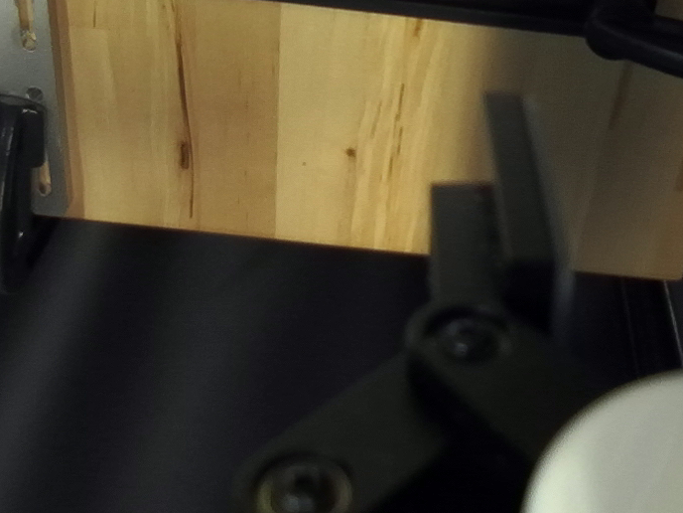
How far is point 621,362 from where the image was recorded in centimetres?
71.6

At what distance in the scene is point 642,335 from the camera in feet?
2.388

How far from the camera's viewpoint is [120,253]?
70.1cm

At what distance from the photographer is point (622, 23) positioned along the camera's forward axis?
0.374 meters

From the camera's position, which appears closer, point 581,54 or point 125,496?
point 581,54

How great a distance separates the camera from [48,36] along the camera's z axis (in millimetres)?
433

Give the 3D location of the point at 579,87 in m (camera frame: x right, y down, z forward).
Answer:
(0.099, -0.070, 0.428)

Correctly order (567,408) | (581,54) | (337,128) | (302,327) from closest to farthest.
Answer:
(567,408) < (581,54) < (337,128) < (302,327)

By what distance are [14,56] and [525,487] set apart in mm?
395

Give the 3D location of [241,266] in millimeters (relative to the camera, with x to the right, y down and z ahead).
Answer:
(-64, 6, 691)

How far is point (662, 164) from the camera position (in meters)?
0.449

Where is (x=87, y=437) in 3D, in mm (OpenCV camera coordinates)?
(-142, 101, 616)

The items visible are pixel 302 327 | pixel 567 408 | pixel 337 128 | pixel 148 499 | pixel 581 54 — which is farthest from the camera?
pixel 302 327

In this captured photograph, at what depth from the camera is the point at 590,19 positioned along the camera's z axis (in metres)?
0.377

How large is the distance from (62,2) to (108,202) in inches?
4.04

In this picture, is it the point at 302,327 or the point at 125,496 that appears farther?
the point at 302,327

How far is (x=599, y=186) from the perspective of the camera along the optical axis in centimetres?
46.0

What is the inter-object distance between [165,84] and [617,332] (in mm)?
411

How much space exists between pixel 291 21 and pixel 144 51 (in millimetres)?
65

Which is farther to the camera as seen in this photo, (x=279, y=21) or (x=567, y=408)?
(x=279, y=21)

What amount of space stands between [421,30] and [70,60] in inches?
5.85

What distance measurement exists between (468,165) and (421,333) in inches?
14.16

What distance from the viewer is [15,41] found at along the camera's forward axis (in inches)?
17.12
